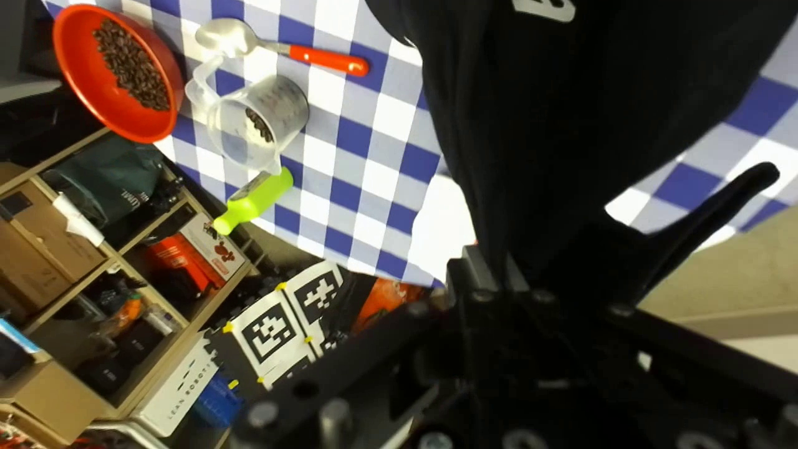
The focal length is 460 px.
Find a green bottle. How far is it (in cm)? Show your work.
Position in the image: (255, 197)
Edge pixels: (214, 229), (290, 172)
Apparent size = sqrt((290 - 214)^2 + (229 - 172)^2) = 95 px
Actual size ≈ 11.9 cm
Distance from the camera = focal length * actual size / apparent size = 460 * 11.9 / 95 = 57.6 cm
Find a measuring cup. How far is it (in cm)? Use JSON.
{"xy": [269, 106], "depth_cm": 45.4}
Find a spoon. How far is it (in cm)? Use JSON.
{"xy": [328, 61], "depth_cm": 46.0}
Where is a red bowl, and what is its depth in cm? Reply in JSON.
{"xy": [80, 75], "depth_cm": 55.8}
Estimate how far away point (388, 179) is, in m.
0.537
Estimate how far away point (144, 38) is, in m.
0.483
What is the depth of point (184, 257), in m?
1.653
